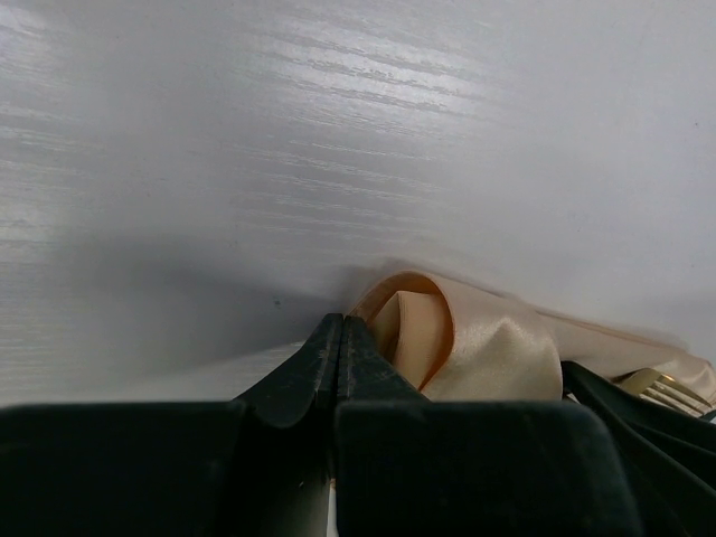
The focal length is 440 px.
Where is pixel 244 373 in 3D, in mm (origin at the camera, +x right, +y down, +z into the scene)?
(-39, 33, 145)

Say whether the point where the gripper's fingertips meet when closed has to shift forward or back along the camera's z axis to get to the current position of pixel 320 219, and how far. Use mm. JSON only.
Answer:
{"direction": "back", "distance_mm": 19}

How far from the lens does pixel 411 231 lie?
14.5 cm

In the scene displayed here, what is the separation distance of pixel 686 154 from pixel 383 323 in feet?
0.50

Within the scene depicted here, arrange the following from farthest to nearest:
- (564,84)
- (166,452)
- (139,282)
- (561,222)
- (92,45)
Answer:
(561,222) → (564,84) → (139,282) → (92,45) → (166,452)

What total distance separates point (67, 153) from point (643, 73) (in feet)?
0.60

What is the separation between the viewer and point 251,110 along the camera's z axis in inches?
4.30

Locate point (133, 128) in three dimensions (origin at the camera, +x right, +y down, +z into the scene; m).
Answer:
(-0.053, -0.034, 0.101)

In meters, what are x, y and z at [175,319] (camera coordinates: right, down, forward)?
(-0.054, 0.013, 0.127)

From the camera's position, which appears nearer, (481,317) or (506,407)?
(506,407)

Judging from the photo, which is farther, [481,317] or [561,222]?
[561,222]

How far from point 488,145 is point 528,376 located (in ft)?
0.28

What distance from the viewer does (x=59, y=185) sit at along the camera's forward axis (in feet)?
0.33

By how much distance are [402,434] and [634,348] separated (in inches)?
9.24

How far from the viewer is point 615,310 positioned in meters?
0.22

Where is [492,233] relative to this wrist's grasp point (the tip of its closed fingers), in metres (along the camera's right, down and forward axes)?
(0.054, -0.031, 0.011)

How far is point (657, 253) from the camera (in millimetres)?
208

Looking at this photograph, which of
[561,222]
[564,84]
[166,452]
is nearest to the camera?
[166,452]

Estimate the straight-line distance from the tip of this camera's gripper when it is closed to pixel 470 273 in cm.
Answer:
5.2

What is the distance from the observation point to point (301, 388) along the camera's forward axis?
0.276ft

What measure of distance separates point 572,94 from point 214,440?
0.518ft

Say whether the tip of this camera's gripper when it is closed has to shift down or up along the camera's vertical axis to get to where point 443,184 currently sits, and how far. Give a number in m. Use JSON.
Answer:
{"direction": "up", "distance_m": 0.046}

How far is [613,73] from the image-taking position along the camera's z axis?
0.489ft

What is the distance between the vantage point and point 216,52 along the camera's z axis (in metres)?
0.10

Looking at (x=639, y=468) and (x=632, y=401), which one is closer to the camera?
(x=639, y=468)

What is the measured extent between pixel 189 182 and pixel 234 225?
1.6cm

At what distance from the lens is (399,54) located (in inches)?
4.62
